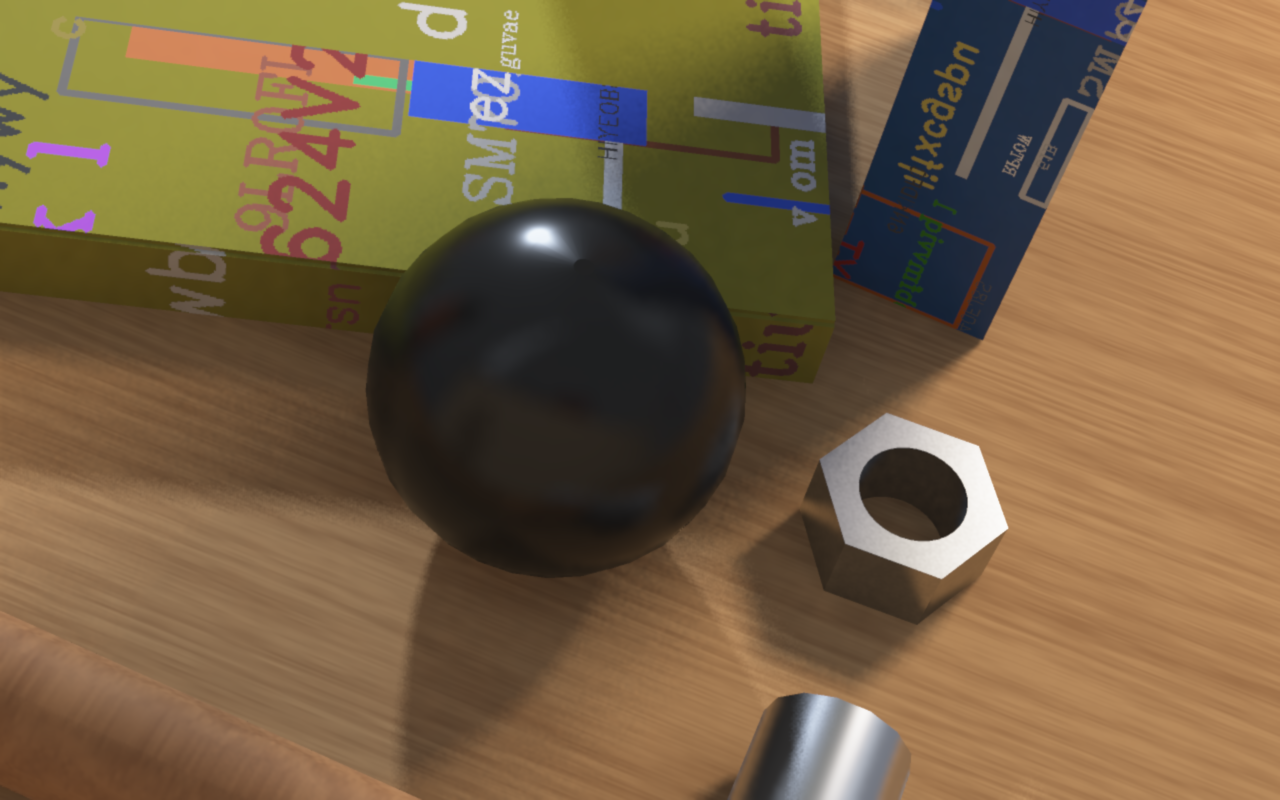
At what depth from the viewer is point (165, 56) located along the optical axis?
41.8 cm

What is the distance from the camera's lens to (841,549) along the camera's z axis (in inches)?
14.98

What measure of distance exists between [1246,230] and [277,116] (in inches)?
8.48

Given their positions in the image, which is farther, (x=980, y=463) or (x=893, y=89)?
(x=893, y=89)

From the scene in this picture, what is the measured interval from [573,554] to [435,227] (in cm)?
8.4

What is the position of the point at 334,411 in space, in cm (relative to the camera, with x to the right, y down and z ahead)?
(-5.8, 0.2, 39.8)

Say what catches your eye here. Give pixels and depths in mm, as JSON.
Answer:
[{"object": "nut", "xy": [914, 480], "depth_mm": 401}]

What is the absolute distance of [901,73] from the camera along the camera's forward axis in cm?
47.9

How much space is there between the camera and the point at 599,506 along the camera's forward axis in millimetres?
342

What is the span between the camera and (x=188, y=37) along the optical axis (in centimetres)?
42.2

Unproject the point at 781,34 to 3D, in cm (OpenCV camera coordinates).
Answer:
(3.1, -7.9, 45.1)

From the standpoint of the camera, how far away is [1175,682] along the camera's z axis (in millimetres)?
393

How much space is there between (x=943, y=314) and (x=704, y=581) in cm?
8.5

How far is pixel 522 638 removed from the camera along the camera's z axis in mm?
375

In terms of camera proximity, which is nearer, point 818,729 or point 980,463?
point 818,729

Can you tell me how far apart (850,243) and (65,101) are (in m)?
0.159

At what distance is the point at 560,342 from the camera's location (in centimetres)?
33.5
